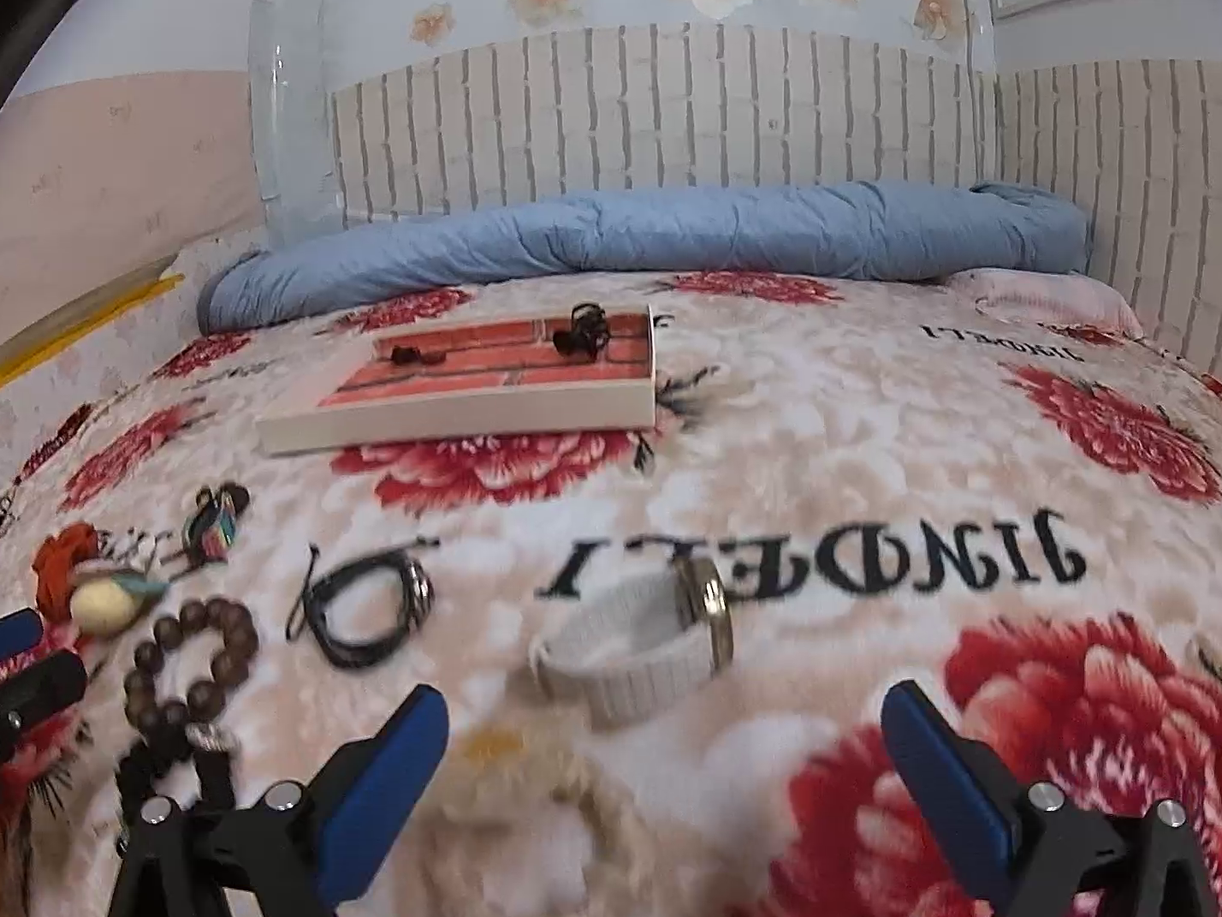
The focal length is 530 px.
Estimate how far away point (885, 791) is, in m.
0.137
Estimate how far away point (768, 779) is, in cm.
14.8
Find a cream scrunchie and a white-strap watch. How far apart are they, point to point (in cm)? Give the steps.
Cream scrunchie: pixel (501, 777), depth ≈ 12.6 cm
White-strap watch: pixel (643, 662), depth ≈ 16.0 cm
Gap in the image plane ≈ 4.6 cm
Depth gap = 16.0 − 12.6 = 3.4 cm
Distance = √(gap in the image plane² + depth gap²) = √(4.6² + 3.4²) = 5.7 cm
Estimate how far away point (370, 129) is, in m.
0.970
